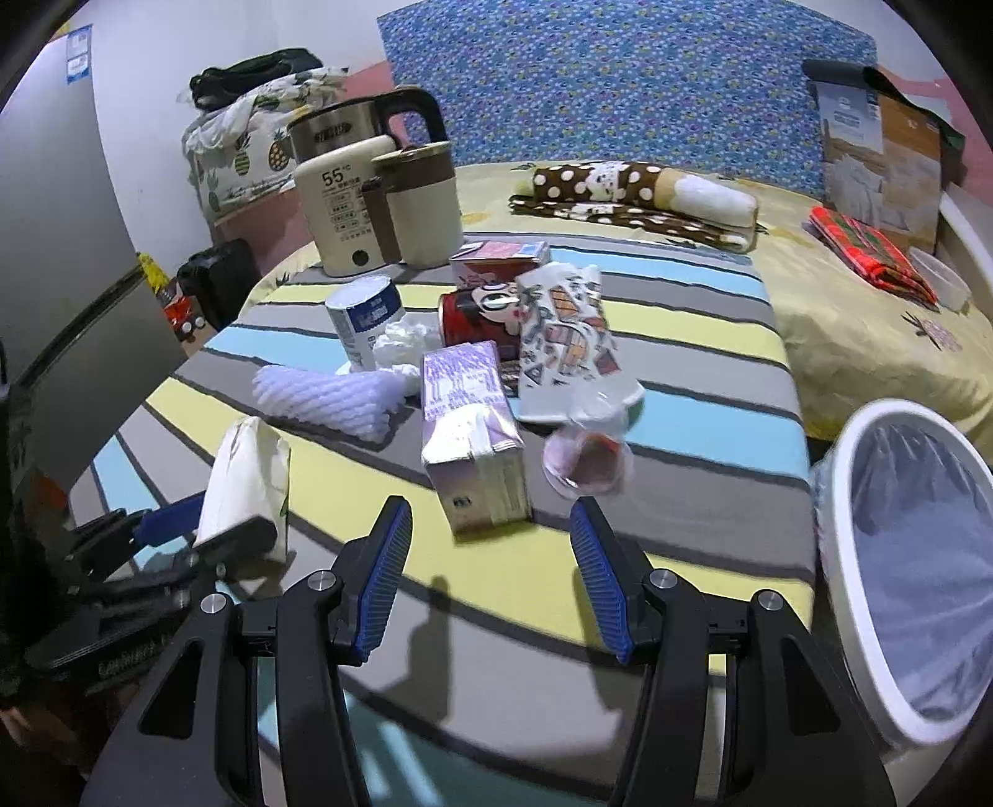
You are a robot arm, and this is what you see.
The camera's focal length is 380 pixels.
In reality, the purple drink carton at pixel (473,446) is 1.3 in wide.
